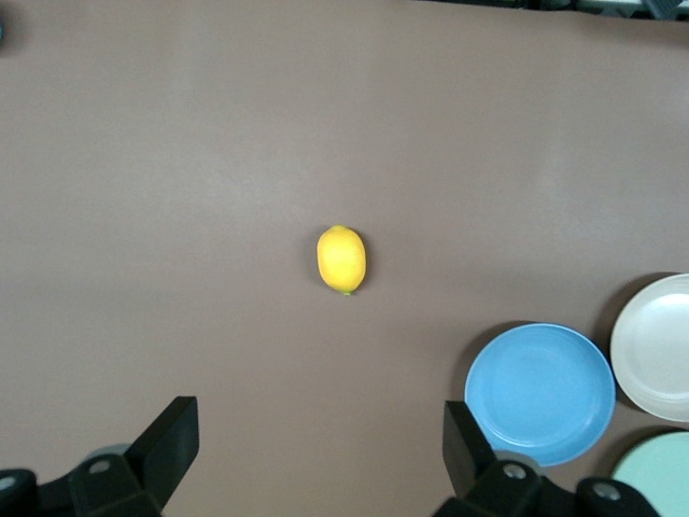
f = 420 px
### How much is the width of the lemon seen at 340,250? Answer in millimetres. Answer in JSON.
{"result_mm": 61}

### Okay, and how long is the lemon seen at 340,250? Answer in millimetres. Answer in JSON.
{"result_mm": 92}

